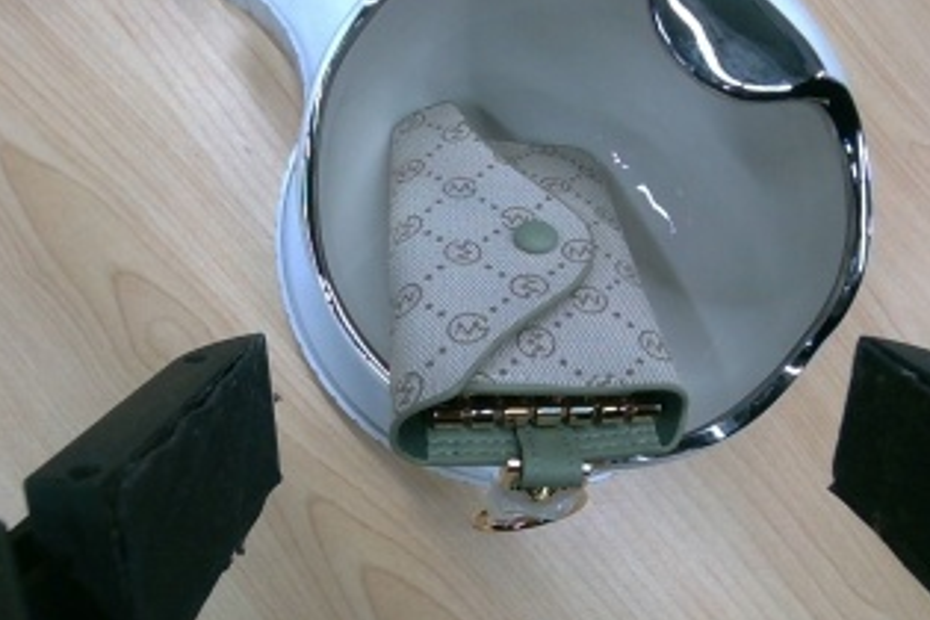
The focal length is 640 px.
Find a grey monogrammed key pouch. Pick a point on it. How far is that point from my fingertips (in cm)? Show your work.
Where the fingertips would meet: pixel (548, 370), depth ≈ 11.2 cm
Grey monogrammed key pouch: pixel (532, 364), depth ≈ 13.1 cm
Forward = object depth − fingertip depth = 13.1 − 11.2 = 1.9 cm
Right of the fingertips ≈ -0.2 cm
Down from the fingertips ≈ 0.0 cm
Total distance = √(forward² + right² + down²) = √(1.9² + (-0.2)² + 0.0²) = 1.9 cm
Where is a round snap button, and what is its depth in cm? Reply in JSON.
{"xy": [535, 237], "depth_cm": 15.0}
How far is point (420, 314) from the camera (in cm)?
13.4
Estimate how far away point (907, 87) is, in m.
0.279
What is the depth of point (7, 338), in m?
0.199
